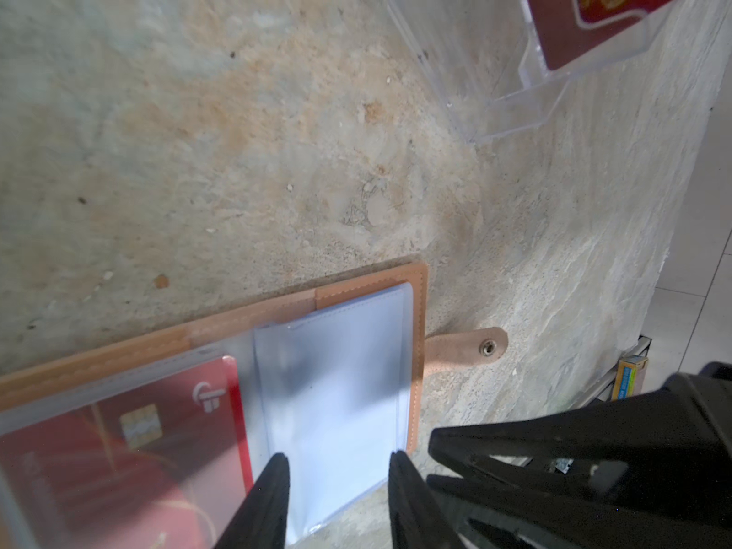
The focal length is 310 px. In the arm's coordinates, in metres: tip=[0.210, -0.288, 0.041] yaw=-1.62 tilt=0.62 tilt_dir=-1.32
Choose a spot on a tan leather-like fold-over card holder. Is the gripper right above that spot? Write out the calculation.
Tan leather-like fold-over card holder: at (366, 286)
Going straight down, the gripper lands at: (293, 416)
Gap right in the picture: about 0.037 m
Gap up in the picture: about 0.041 m
Picture right, in the arm's axes = (cos(yaw), sin(yaw)) = (cos(-1.62), sin(-1.62)) = (-0.049, -0.999)
Picture up, in the arm's axes = (-sin(yaw), cos(yaw)) = (0.999, -0.049)
Move = gap right * picture right + gap up * picture up = 0.037 * (-0.049, -0.999) + 0.041 * (0.999, -0.049) = (0.039, -0.039) m
New position = tip + move = (0.210, -0.288) + (0.039, -0.039) = (0.249, -0.327) m
Distance to move = sqrt(0.039^2 + (-0.039)^2) = 0.055 m
Lined up (within 0.02 m)? 0.055 >= 0.02, so no
